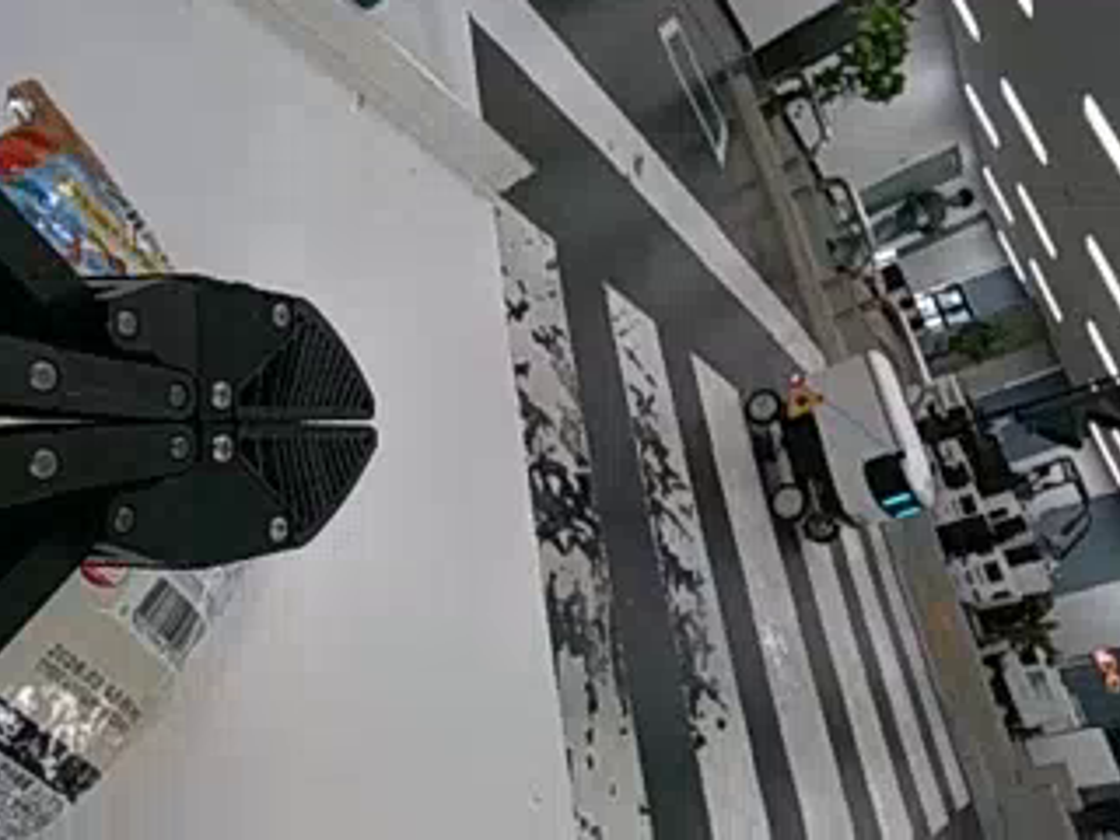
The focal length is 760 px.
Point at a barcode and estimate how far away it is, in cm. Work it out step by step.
Pixel: (169, 617)
Endpoints: (148, 598), (193, 642)
Span in the image = sqrt((193 - 148)**2 + (642 - 598)**2) = 63 px
Real span ~ 2.0 cm
Distance = focal length * real span / span in the image = 760 * 2.0 / 63 = 24.1 cm
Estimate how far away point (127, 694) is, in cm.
22.5
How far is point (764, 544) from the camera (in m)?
3.38
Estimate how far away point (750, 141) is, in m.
7.20
